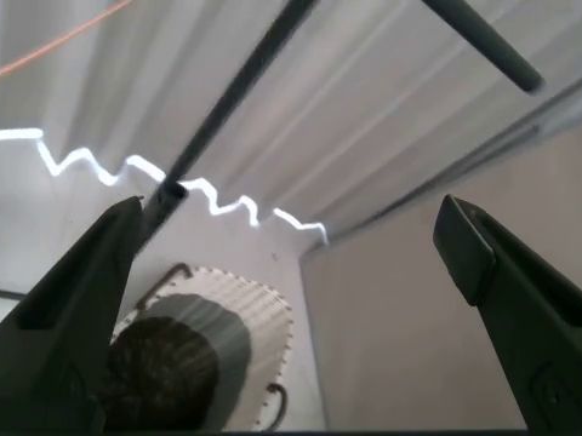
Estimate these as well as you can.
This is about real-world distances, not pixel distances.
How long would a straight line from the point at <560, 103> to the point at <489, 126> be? 208 mm
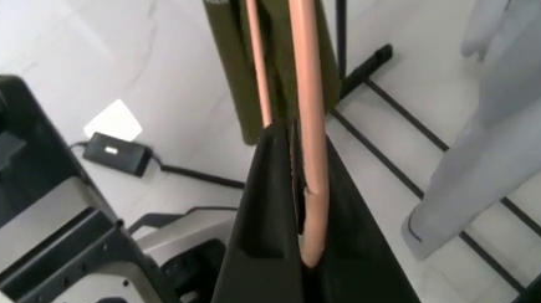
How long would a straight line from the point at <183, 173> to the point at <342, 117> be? 506 mm
